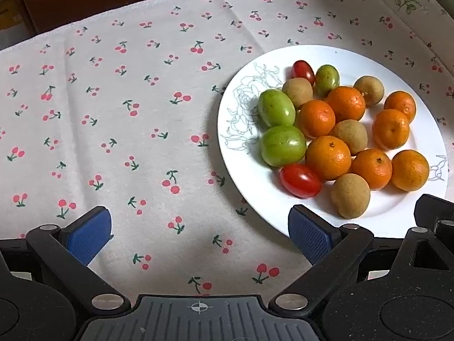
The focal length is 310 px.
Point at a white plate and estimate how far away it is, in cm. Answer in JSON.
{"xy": [389, 214], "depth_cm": 19.3}
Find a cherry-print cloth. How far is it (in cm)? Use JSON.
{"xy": [100, 110], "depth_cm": 26.3}
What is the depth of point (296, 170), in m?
0.20
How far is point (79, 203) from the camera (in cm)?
21.5
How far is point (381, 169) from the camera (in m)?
0.19
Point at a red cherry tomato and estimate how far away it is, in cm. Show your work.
Pixel: (301, 182)
Endpoints: (288, 191), (310, 170)
Apparent size = √((310 − 288)² + (191 − 170)²) = 30 px
True size ≈ 2.1 cm
Depth = focal length × true size ÷ apparent size = 310 × 2.1 ÷ 30 = 21.7 cm
